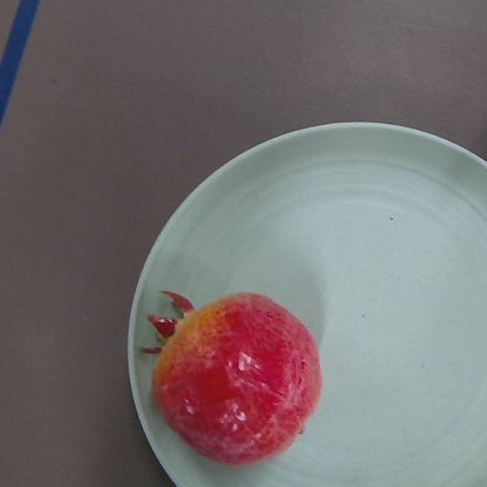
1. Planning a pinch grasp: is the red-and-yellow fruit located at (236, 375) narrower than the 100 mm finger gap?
yes
